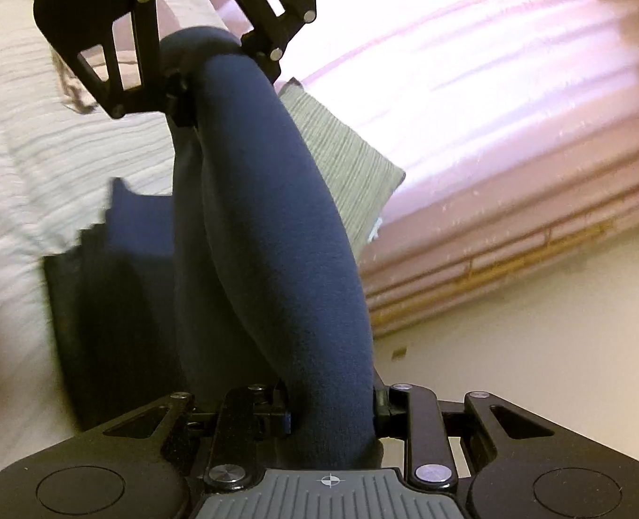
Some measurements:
Tell me the distance between the spot at pixel [429, 63] and the spot at pixel [37, 197]. I need it in millimeters.
1526 mm
Camera-to-spot at pixel [245, 193] range (millimeters)?
115 mm
How far does the camera sit from the spot at pixel [280, 216] (millimeters)?
113 mm
Estimate the camera's range to the spot at pixel [37, 197]. I need it in millimeters.
411 mm
